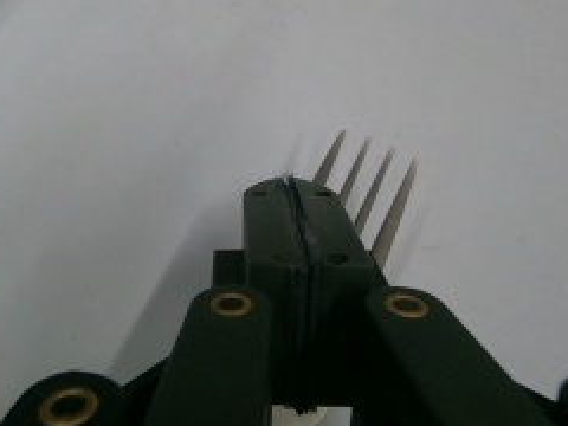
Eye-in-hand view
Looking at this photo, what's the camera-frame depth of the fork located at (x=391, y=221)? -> about 5.1 in
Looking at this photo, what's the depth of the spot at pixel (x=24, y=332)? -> about 4.2 in
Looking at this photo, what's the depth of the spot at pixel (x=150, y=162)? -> about 5.0 in
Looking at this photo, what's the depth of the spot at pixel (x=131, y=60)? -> about 5.5 in
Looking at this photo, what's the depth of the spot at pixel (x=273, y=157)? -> about 5.2 in
